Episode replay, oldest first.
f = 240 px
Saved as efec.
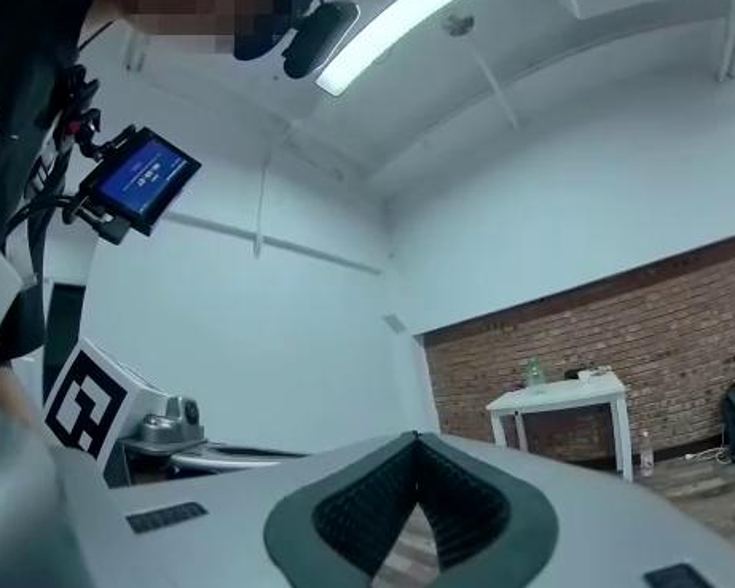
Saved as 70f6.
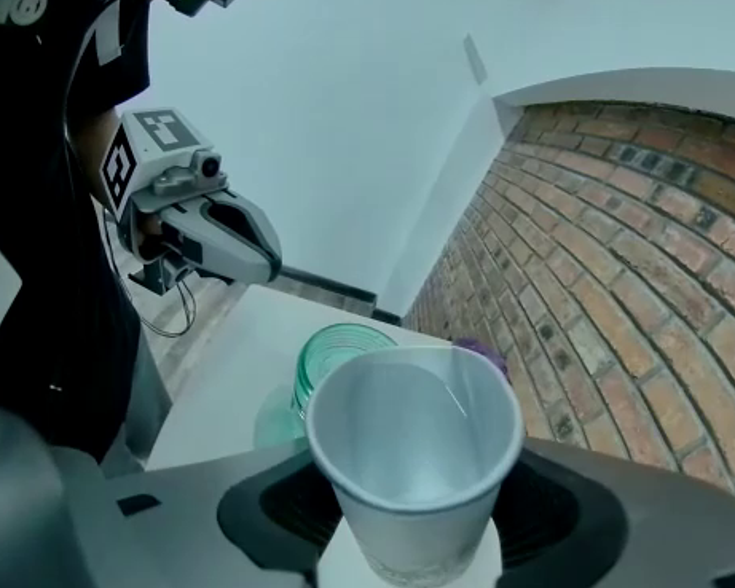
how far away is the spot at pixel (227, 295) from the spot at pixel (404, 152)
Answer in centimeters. 126 cm
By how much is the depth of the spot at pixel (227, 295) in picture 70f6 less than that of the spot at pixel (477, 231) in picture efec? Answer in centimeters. 63 cm
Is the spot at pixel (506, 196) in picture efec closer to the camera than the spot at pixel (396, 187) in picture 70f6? Nope
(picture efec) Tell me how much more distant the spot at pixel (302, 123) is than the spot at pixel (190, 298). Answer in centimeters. 57 cm
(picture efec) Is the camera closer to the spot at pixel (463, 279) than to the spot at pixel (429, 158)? Yep
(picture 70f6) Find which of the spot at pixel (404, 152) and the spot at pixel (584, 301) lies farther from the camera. The spot at pixel (404, 152)
